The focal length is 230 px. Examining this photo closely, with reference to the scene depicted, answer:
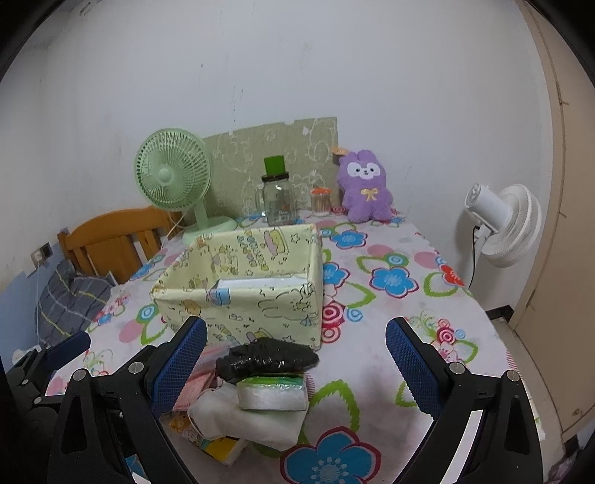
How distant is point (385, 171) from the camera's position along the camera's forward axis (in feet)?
2.093

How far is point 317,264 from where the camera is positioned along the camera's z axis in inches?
9.90

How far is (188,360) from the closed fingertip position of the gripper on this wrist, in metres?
0.066

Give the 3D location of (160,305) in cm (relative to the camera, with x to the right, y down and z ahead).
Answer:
(-15.9, 5.9, 23.2)

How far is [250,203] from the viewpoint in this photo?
71.5cm

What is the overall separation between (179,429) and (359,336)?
8.96 inches

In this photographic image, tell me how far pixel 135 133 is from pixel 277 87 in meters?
0.528

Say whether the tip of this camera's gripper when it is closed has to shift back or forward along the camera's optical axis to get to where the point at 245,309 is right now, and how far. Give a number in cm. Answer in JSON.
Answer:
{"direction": "forward", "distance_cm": 9.6}

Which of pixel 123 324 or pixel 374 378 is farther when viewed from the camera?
pixel 123 324

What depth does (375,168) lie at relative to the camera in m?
0.560

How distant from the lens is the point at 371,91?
20.45 inches

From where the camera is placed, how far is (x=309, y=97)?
546 mm

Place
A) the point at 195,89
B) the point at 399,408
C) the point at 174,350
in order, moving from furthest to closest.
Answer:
1. the point at 195,89
2. the point at 399,408
3. the point at 174,350

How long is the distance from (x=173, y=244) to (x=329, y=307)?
1.726 feet

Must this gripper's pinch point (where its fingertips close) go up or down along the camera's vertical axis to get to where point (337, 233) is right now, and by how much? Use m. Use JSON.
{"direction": "up", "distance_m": 0.088}

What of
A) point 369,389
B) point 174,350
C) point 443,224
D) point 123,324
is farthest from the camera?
point 443,224

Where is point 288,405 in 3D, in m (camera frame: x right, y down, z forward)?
(-0.006, 0.111, 0.144)

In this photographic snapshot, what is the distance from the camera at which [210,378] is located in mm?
216

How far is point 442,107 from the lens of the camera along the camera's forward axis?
0.507 metres

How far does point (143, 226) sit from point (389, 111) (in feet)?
3.073

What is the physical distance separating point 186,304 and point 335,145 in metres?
0.590

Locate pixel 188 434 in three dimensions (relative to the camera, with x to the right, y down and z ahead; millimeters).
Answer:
(-98, 163, 143)

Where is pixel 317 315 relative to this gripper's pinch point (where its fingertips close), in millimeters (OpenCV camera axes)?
(20, 24, 95)

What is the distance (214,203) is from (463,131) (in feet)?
2.934

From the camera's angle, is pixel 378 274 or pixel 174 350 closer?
pixel 174 350

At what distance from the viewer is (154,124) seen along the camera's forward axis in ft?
1.894
